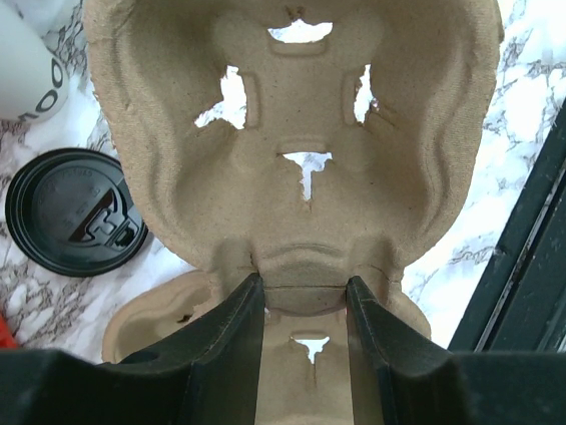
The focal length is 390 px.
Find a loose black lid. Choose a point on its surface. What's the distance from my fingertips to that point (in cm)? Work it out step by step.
Where the fingertips would meet: pixel (306, 285), depth: about 14.9 cm
Loose black lid: pixel (75, 213), depth: about 28.7 cm
Ahead = object depth - fingertip depth = 28.7 - 14.9 = 13.8 cm
Right of the fingertips: about -17.7 cm
Down from the fingertips: about -3.6 cm
Straight-line distance = sqrt(ahead^2 + right^2 + down^2) = sqrt(13.8^2 + (-17.7)^2 + (-3.6)^2) = 22.7 cm
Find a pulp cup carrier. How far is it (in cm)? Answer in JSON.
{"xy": [292, 122], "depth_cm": 14.8}
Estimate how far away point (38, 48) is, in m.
0.250
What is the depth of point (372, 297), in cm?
12.0
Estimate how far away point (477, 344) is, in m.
0.351
